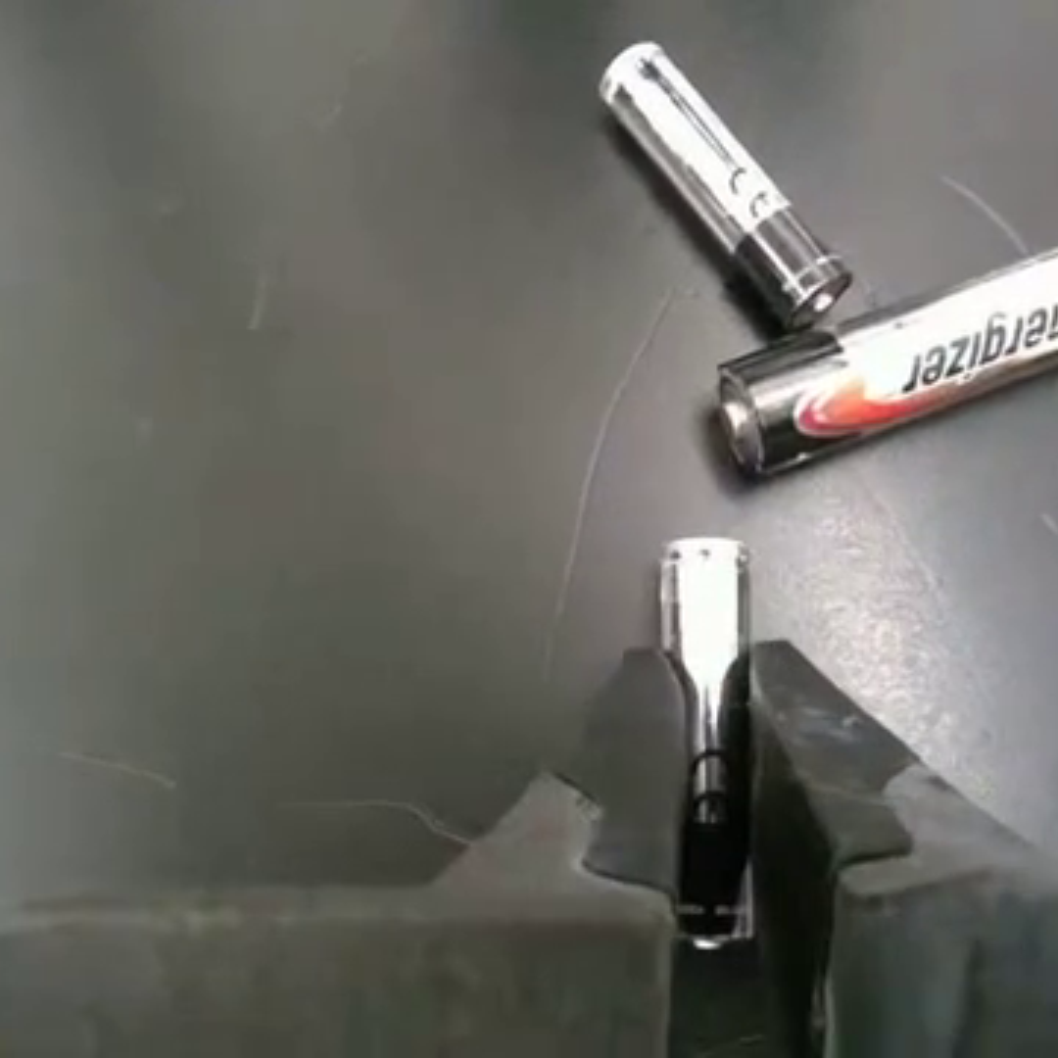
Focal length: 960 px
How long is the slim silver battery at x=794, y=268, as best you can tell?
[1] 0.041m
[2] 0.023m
1
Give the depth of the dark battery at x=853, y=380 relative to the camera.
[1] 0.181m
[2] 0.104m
2
